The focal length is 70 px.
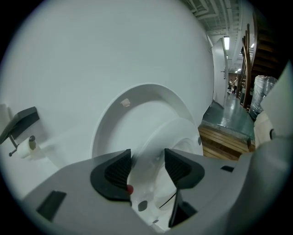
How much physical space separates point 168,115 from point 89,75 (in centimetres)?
23.5

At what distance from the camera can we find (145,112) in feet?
0.522

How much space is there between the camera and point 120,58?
15.2 cm

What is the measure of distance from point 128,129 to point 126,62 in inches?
7.34

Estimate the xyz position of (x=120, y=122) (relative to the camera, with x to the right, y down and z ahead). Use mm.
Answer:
(-53, 11, 130)

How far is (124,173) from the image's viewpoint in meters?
0.067

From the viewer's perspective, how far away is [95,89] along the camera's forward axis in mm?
136

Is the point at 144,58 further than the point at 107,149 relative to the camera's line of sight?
Yes

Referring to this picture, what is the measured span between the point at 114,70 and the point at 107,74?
0.022m

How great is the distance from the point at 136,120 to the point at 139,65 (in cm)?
16.9

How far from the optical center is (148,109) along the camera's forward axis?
16.5 centimetres

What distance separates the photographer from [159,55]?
21.2 cm

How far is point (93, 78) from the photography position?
0.128 metres

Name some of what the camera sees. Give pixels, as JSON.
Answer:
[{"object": "raised toilet seat", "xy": [181, 133]}]

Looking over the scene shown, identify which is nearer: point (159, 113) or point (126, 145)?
point (126, 145)

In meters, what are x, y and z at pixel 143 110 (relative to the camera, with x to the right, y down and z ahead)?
(-0.008, -0.015, 0.157)

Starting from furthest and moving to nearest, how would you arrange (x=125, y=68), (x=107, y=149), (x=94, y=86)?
(x=125, y=68)
(x=94, y=86)
(x=107, y=149)

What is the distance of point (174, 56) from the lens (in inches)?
9.99
